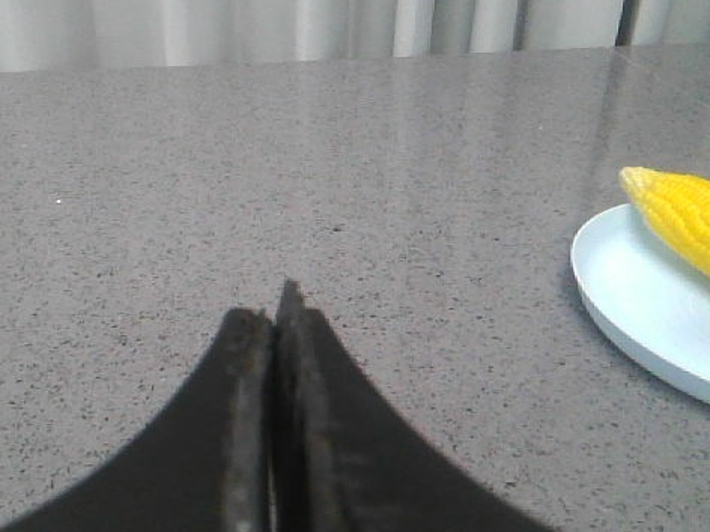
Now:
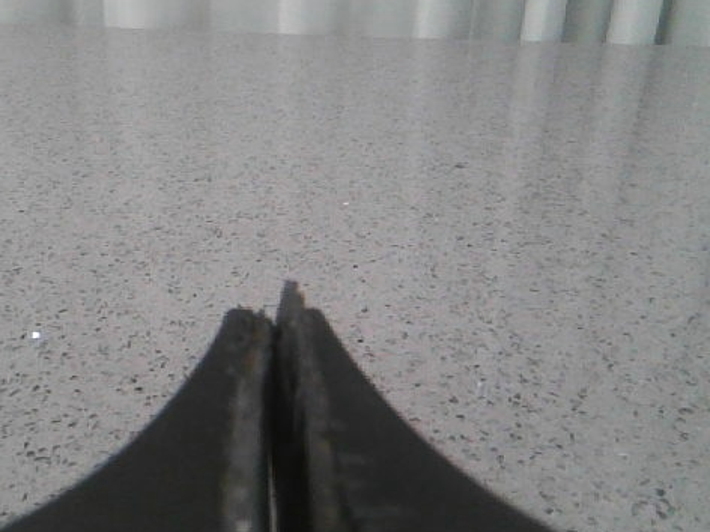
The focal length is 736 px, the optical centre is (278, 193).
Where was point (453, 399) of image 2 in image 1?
hidden
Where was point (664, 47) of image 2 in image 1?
[521, 52]
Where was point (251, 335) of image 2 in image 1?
on the gripper
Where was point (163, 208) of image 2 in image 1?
[72, 313]
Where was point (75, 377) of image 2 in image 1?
hidden
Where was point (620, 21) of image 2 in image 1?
[481, 29]
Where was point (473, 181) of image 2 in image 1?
[350, 243]
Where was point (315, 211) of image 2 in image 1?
[212, 298]
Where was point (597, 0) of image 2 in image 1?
[460, 10]
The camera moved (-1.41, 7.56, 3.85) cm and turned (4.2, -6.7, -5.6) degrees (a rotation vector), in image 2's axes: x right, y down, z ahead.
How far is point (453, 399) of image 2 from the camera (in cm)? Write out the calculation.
In image 1: hidden, so can't triangulate
Depth ≈ 23.3 cm
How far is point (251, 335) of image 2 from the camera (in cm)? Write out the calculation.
In image 1: it moves with the camera, so can't triangulate
Depth ≈ 10.8 cm
